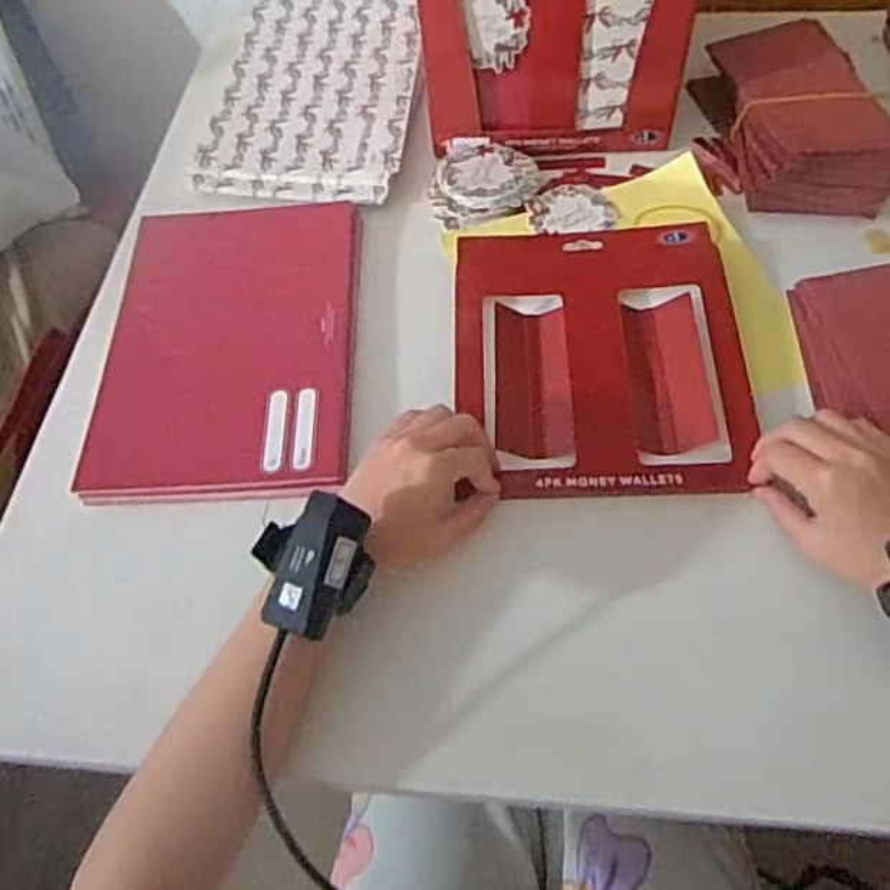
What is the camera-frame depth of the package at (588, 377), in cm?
56.8
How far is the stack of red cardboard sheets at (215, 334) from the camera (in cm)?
59.6
